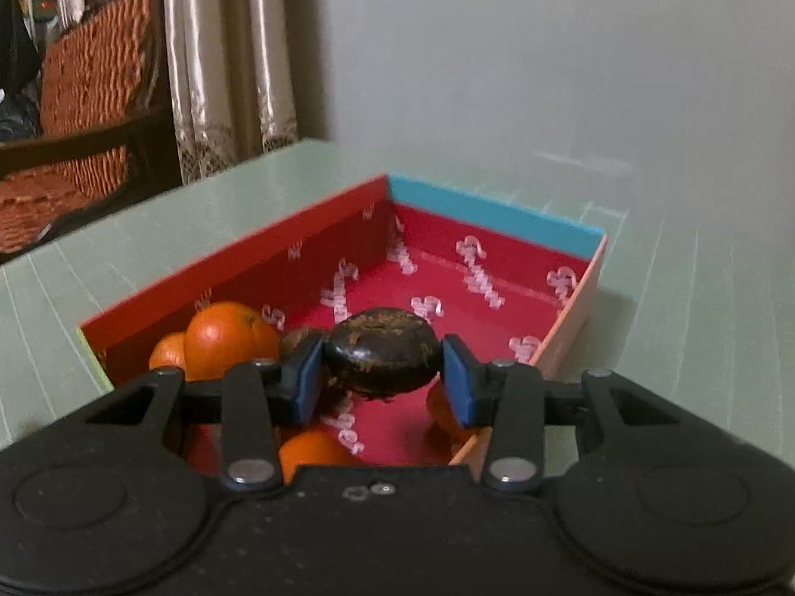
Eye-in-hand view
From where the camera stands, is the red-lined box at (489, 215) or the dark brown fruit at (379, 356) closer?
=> dark brown fruit
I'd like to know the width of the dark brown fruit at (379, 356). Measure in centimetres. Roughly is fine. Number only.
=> 3
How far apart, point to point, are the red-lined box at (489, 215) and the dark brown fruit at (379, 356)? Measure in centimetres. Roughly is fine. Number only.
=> 18
